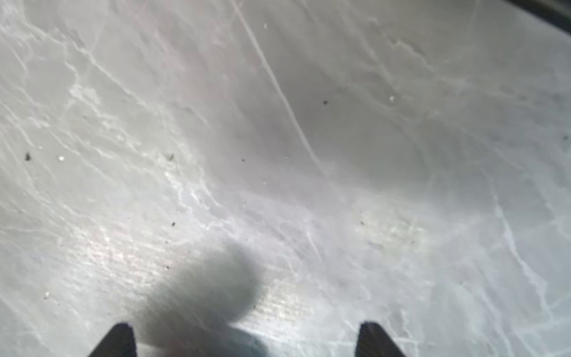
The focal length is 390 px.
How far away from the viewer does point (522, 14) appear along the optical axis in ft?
0.396

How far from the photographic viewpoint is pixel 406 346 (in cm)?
15.6

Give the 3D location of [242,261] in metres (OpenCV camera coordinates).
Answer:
(-0.017, 0.027, 0.145)

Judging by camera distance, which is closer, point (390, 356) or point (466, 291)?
point (390, 356)

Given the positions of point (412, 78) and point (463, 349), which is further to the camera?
point (463, 349)

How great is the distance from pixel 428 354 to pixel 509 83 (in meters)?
0.095

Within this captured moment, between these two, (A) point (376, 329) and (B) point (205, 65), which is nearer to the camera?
(A) point (376, 329)

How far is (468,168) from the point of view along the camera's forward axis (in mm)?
136

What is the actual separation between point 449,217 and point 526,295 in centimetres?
3.9

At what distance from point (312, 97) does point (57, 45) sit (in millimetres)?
87

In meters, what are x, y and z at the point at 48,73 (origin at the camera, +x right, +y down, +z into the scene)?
(-0.081, -0.034, 0.121)

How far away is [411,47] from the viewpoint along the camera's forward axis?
123mm

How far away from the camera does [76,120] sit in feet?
0.416

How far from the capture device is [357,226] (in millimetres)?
141

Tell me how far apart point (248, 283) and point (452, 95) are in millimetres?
92

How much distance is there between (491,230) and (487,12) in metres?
0.068

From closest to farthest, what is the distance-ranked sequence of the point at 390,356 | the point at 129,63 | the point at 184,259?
1. the point at 390,356
2. the point at 129,63
3. the point at 184,259

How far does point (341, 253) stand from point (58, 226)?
0.103m

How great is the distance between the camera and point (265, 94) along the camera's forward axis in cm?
12.6

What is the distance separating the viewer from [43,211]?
137 mm

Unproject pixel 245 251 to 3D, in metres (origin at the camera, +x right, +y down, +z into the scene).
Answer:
(-0.015, 0.024, 0.143)

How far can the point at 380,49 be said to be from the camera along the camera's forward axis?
12.2 cm

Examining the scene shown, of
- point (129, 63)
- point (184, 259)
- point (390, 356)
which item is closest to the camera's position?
point (390, 356)
